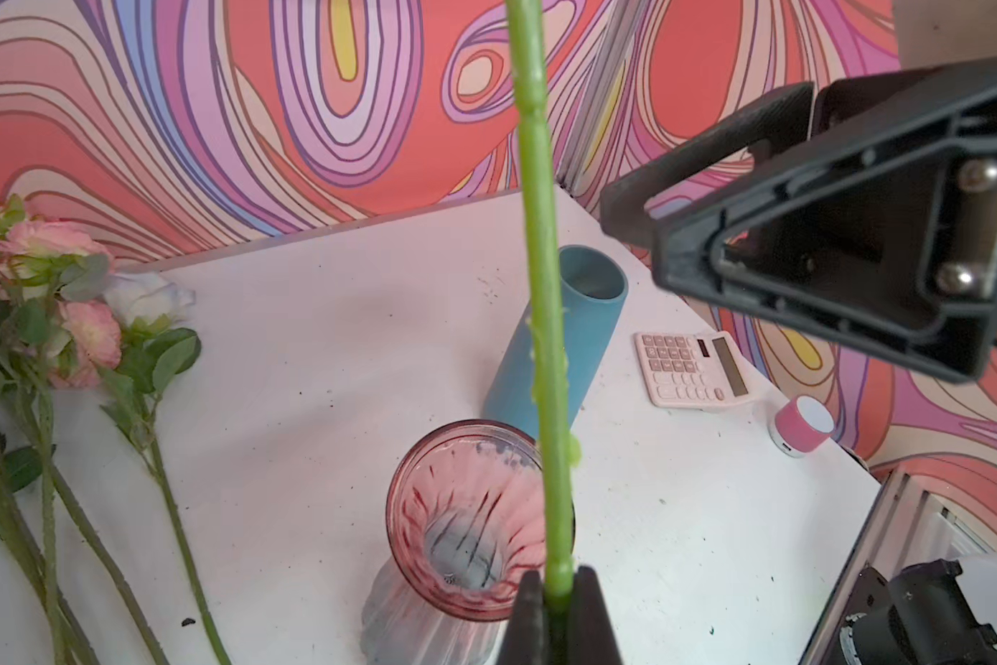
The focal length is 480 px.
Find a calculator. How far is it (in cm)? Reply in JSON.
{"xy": [693, 373], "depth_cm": 66.6}
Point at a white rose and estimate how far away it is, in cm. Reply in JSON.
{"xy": [147, 298], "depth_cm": 45.1}
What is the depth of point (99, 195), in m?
0.488
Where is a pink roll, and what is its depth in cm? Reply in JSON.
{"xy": [802, 424], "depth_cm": 62.5}
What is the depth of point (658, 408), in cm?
63.0
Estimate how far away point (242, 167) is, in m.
0.570
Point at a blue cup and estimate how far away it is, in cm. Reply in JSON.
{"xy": [587, 310], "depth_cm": 39.1}
